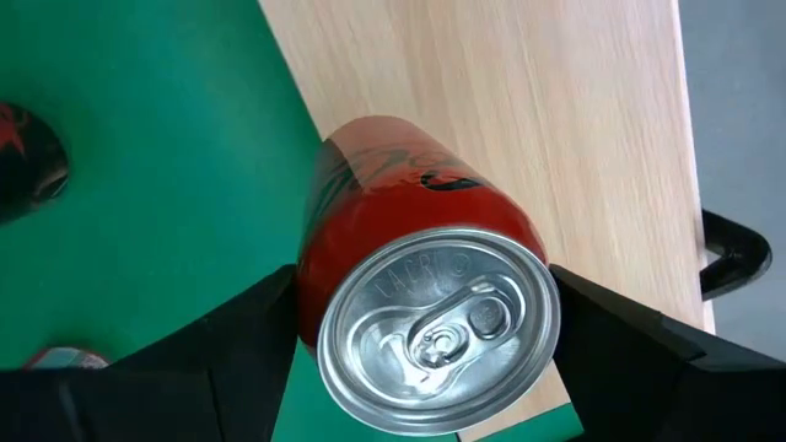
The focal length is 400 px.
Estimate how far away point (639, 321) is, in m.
0.072
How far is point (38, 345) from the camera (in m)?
0.280
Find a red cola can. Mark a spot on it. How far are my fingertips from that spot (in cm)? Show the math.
Where the fingertips would meet: at (429, 286), depth ≈ 10.9 cm
Red cola can: at (430, 302), depth ≈ 8.2 cm
Ahead = object depth − fingertip depth = 8.2 − 10.9 = -2.7 cm
Right of the fingertips ≈ -0.2 cm
Down from the fingertips ≈ -0.1 cm
Distance = √(ahead² + right² + down²) = √((-2.7)² + (-0.2)² + (-0.1)²) = 2.7 cm
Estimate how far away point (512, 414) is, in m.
0.295
